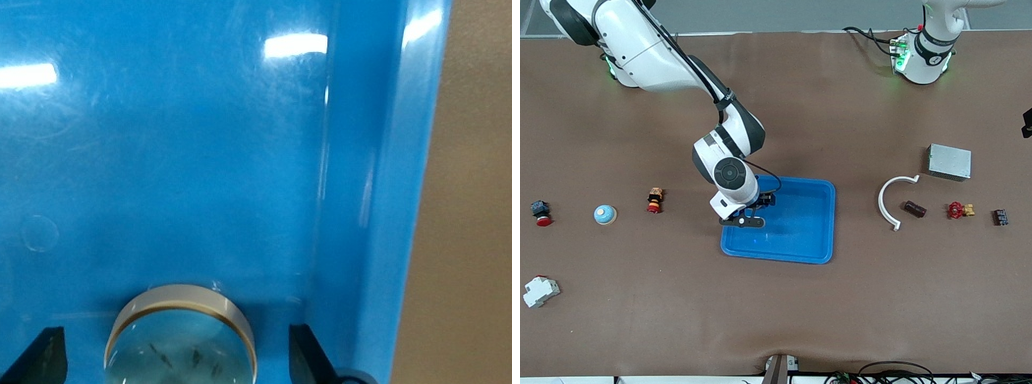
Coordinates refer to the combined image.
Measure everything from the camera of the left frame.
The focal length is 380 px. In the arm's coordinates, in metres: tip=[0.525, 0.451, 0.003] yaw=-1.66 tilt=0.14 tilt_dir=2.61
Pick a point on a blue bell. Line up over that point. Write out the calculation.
Blue bell: pixel (176, 357)
Going straight down, the gripper lands at: (176, 332)
Gap right in the picture ≈ 0.004 m
Gap up in the picture ≈ 0.010 m (as if seen from straight overhead; perspective puts the point's pixel below the landing spot)
Picture right, in the arm's axes = (cos(yaw), sin(yaw)) = (cos(-1.66), sin(-1.66)) = (-0.089, -0.996)
Picture up, in the arm's axes = (-sin(yaw), cos(yaw)) = (0.996, -0.089)
Move = gap right × picture right + gap up × picture up = 0.004 × (-0.089, -0.996) + 0.010 × (0.996, -0.089) = (0.010, -0.005) m
New position = tip + move = (0.525, 0.451) + (0.010, -0.005) = (0.535, 0.446) m
Length of the move = √(0.010² + (-0.005)²) = 0.011 m
Lined up to begin with (within 0.02 m)? 0.011 < 0.02, so yes
